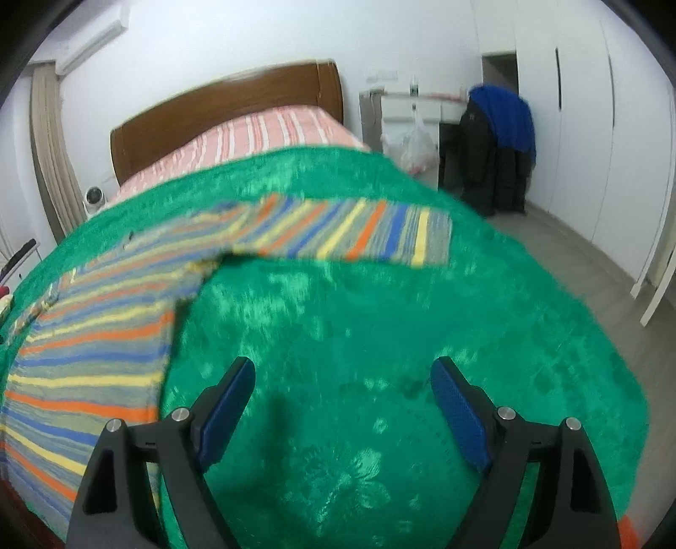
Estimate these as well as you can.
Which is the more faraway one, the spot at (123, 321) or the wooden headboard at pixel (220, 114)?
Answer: wooden headboard at pixel (220, 114)
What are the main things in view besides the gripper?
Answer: Bed with green cover, striped cloth, pink striped bedding, wooden headboard, curtain, air conditioner, white wardrobe, chair with dark and blue clothing, plastic bag
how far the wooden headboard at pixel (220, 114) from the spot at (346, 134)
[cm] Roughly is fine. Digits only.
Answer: 88
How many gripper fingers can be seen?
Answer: Two
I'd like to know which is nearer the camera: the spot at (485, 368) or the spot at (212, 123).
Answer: spot at (485, 368)
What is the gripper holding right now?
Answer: The gripper is not holding anything; its jaws are open and empty.
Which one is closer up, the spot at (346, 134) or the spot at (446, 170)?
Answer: spot at (346, 134)
